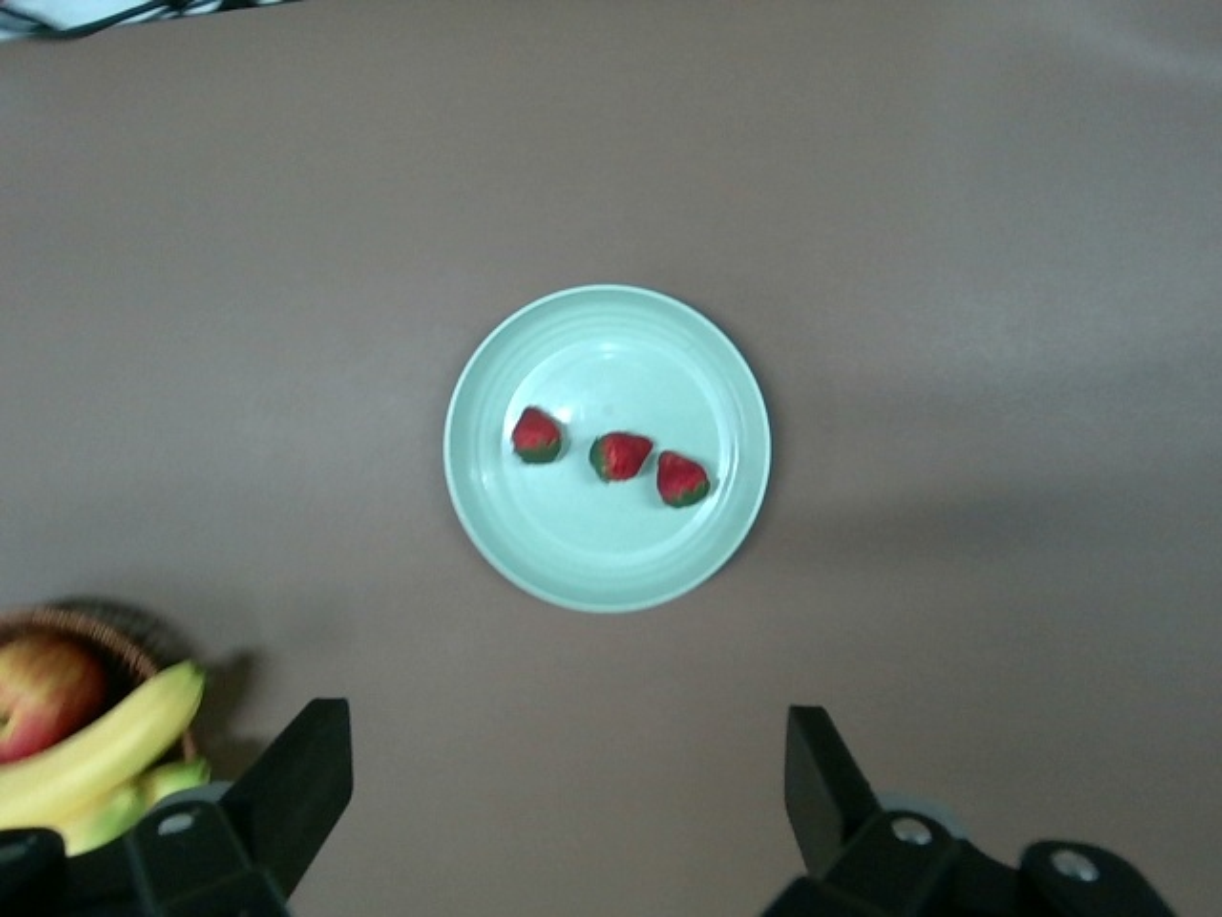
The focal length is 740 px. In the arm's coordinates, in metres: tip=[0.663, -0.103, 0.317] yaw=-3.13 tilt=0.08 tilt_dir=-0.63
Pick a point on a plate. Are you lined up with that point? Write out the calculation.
Plate: at (608, 554)
Spot straight below the gripper: (634, 545)
Offset right in the picture ≈ -0.017 m
Offset up in the picture ≈ -0.006 m
Picture right, in the arm's axes = (cos(yaw), sin(yaw)) = (cos(-3.13), sin(-3.13)) = (-1.000, -0.012)
Picture up, in the arm's axes = (-sin(yaw), cos(yaw)) = (0.012, -1.000)
Move = offset right × picture right + offset up × picture up = -0.017 × (-1.000, -0.012) + (-0.006) × (0.012, -1.000) = (0.017, 0.006) m
Goal = tip + move = (0.663, -0.103) + (0.017, 0.006) = (0.680, -0.097) m
Distance to move = √(0.017² + 0.006²) = 0.018 m
Lined up (within 0.02 m)? 0.018 < 0.02, so yes
